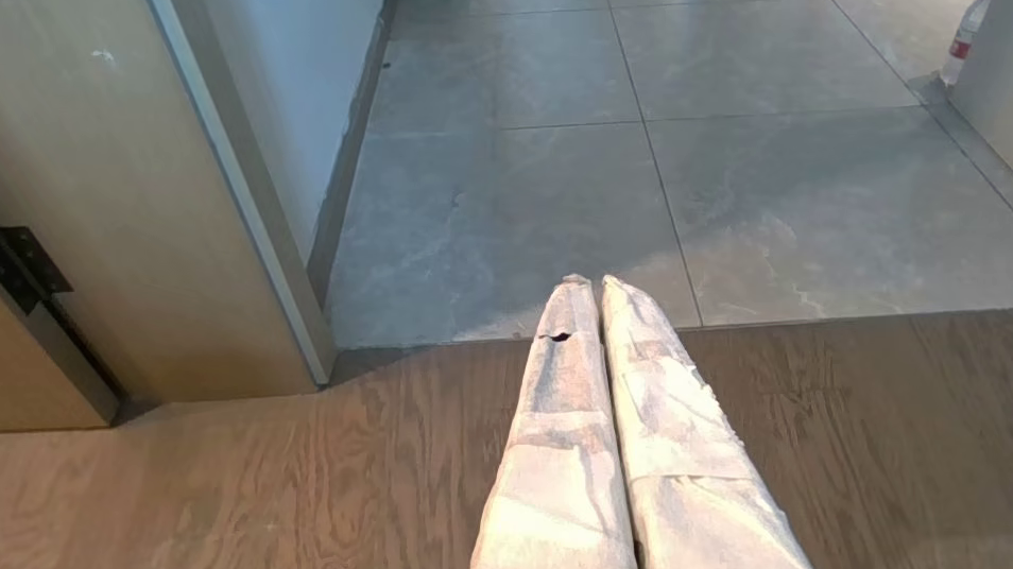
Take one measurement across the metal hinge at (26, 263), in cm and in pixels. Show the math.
Real span ≈ 6.0 cm
Edges: (0, 283), (45, 250)
Span in pixels = √((45 - 0)² + (283 - 250)²) = 56 px
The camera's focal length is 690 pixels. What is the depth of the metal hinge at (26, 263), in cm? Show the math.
Depth = focal length · real span / span in pixels = 690 · 6.0 / 56 = 73.9 cm
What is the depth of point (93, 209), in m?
0.738
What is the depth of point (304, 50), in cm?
112.2
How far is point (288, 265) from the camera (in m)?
0.842
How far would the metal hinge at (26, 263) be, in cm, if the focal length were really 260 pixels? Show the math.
Depth = focal length · real span / span in pixels = 260 · 6.0 / 56 = 27.9 cm
